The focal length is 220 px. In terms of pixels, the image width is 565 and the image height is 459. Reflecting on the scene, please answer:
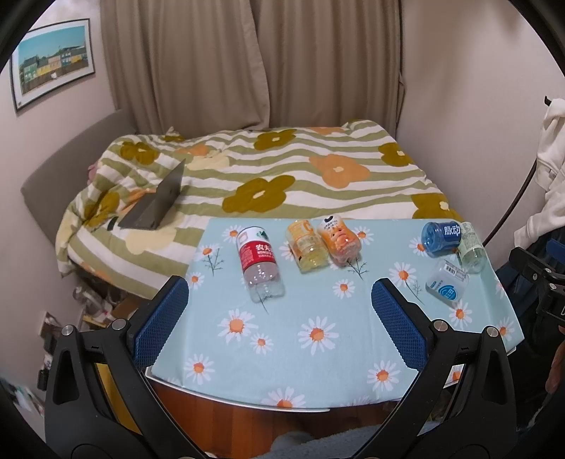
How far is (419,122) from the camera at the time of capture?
3.561ft

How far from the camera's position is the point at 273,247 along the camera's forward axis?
453 mm

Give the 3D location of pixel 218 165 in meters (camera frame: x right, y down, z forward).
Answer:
(-0.330, -0.267, 1.089)

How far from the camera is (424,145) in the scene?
3.525ft

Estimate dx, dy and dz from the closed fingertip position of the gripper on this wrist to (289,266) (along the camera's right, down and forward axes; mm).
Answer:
(15, 62, 286)

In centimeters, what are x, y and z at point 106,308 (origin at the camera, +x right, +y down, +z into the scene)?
(-105.5, 55.8, 90.5)

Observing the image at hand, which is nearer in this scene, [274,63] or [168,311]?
[168,311]

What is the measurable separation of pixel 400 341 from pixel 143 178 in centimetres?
126.5

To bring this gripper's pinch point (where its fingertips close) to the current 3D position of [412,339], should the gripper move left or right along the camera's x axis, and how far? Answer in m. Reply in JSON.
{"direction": "right", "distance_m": 0.053}

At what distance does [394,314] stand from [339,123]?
171.6cm

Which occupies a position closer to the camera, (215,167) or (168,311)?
(168,311)

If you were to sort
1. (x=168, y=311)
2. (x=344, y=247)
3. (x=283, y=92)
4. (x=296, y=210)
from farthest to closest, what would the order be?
(x=283, y=92), (x=296, y=210), (x=344, y=247), (x=168, y=311)

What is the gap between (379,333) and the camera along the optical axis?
0.971ft

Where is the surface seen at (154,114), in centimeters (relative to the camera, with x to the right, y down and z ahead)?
(-101.5, -81.2, 138.4)

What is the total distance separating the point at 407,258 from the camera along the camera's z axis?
40.1 cm

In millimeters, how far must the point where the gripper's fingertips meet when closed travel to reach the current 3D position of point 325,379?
247

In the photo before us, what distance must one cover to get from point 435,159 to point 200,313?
4.301 ft

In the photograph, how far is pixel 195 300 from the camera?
0.363m

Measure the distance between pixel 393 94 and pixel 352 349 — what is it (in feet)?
5.224

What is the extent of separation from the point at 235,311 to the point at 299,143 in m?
0.991

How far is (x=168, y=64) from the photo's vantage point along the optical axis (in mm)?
1154

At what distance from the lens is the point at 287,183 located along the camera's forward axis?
0.889 meters

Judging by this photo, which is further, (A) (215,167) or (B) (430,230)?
(A) (215,167)

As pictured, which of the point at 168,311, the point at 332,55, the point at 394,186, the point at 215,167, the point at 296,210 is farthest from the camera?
the point at 332,55

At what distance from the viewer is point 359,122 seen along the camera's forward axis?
1354 mm

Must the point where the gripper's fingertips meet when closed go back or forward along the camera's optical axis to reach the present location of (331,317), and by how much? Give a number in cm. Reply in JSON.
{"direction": "forward", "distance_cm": 20.1}

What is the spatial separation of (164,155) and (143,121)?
71.7 cm
